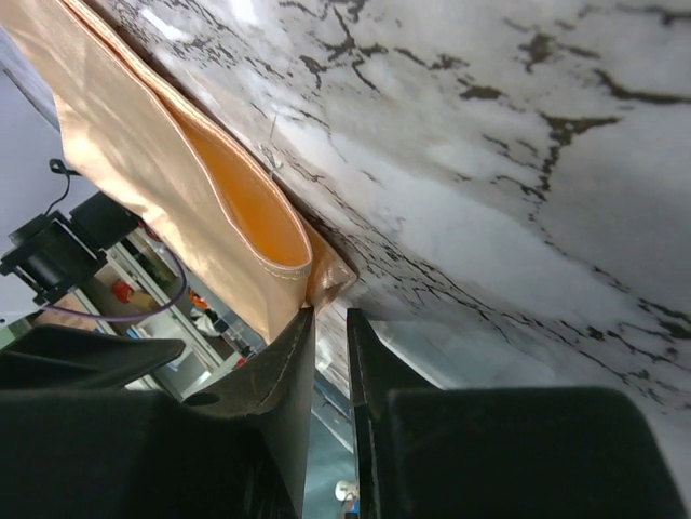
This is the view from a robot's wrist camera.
Behind the spot at (347, 81), at a greater camera distance, sits the spot at (78, 25), by 0.076 m.
From the lens, the spot at (374, 183) is about 0.081 m away.
In this image, the depth of the spot at (437, 273) is roughly 0.087 m.
Between the spot at (44, 356) and the spot at (275, 381), the one lying at greater depth is the spot at (44, 356).
